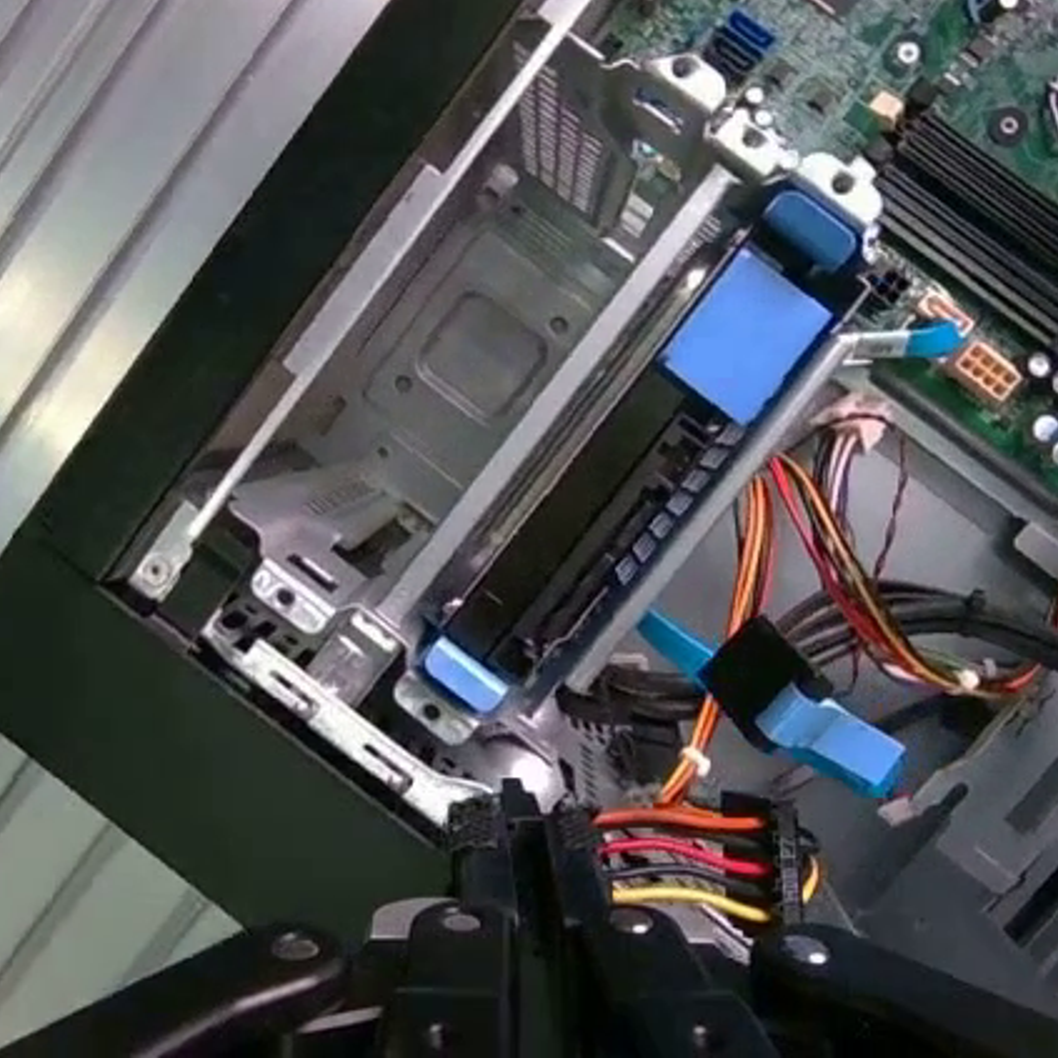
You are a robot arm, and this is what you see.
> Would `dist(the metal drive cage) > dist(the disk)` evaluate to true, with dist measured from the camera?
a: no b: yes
b
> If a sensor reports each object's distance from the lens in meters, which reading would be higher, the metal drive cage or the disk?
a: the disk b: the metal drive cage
b
